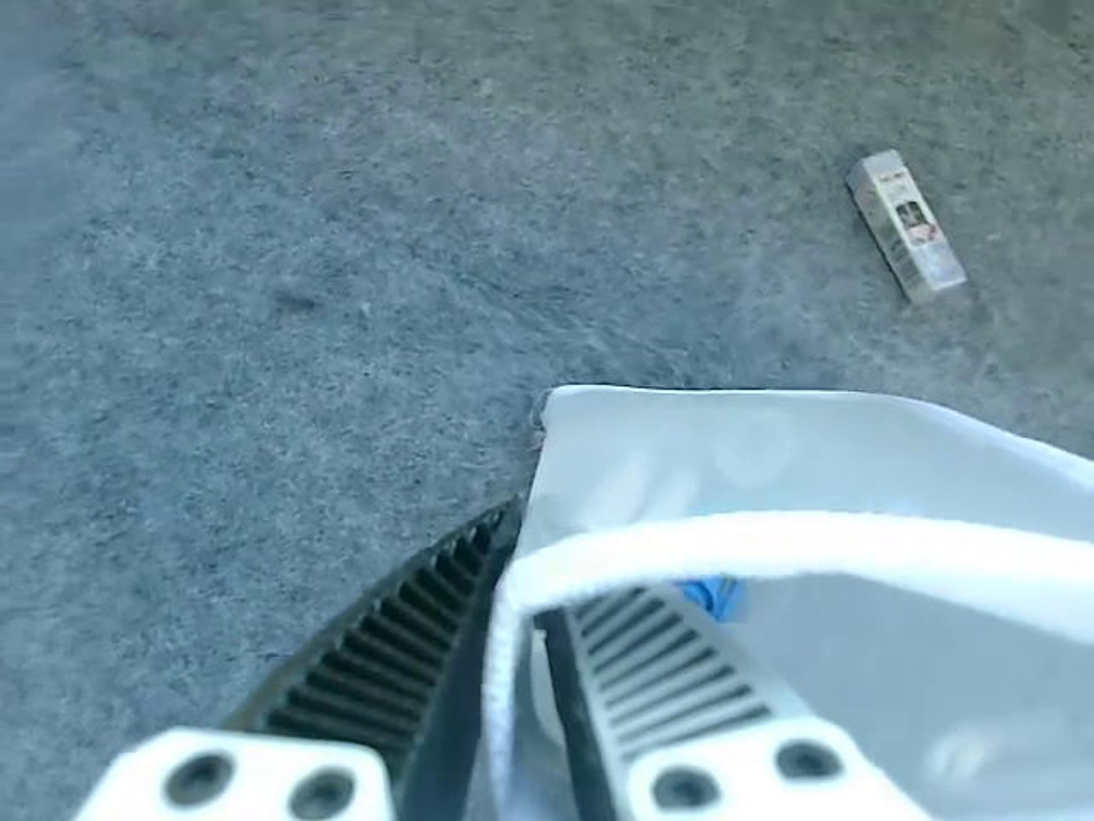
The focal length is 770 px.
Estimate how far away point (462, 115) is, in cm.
31.6
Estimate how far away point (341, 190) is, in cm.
30.7
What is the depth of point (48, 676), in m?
0.26
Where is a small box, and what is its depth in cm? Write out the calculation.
Position in the image: (913, 243)
Edge pixels: (867, 158), (939, 291)
Apparent size = √((939 - 867)² + (291 - 158)²) = 151 px
Physical size ≈ 5.8 cm
Depth = focal length · physical size / apparent size = 770 · 5.8 / 151 = 29.6 cm
